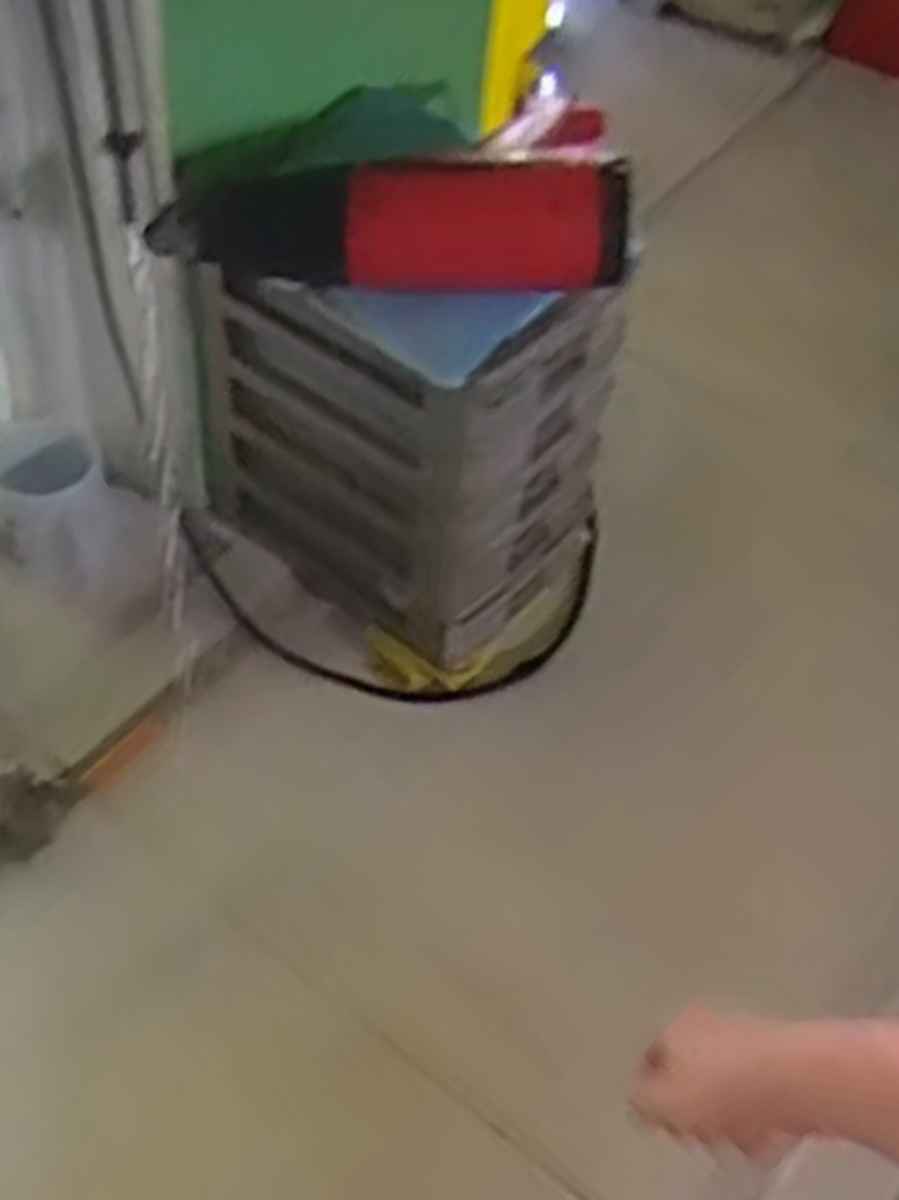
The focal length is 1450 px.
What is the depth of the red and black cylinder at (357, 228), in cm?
76.5
